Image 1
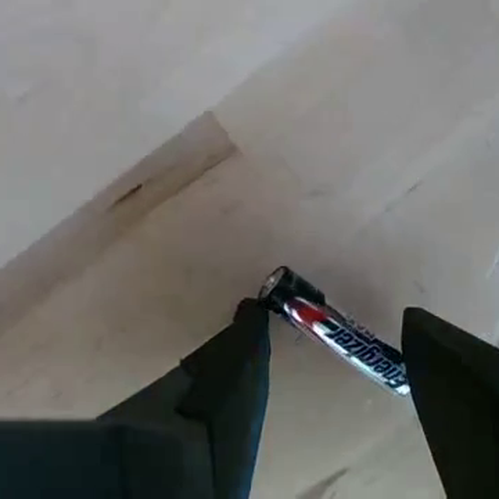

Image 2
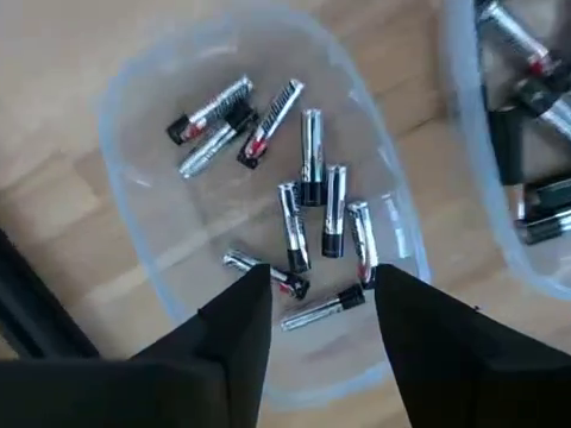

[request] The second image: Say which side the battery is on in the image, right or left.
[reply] left
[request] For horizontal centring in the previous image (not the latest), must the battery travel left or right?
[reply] left
